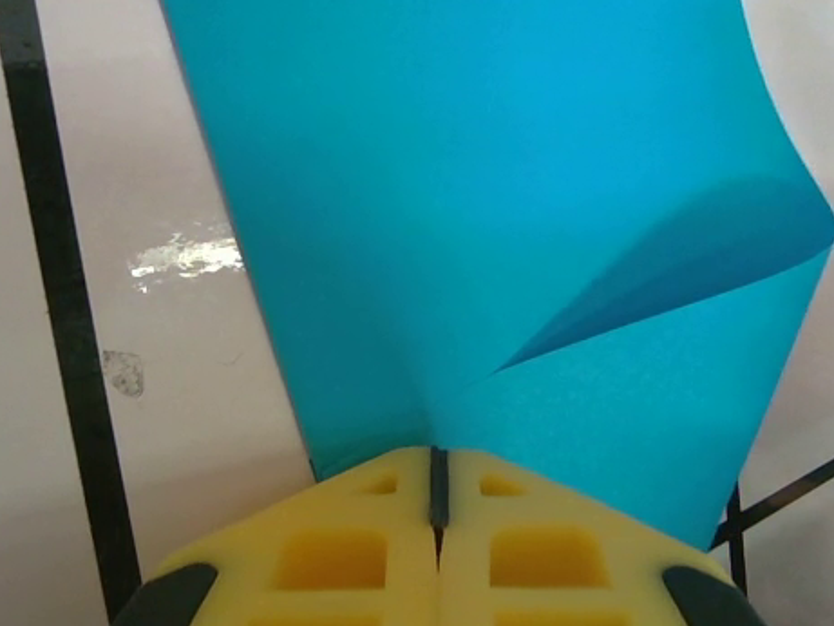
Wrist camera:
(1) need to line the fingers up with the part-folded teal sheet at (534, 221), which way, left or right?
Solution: Right
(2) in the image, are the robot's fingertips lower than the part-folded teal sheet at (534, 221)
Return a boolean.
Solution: True
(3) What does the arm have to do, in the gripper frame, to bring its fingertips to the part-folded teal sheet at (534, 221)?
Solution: Right 1.4 cm, up 2.7 cm, forward 2.4 cm
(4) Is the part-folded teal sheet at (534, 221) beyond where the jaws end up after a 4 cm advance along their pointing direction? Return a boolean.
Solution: False
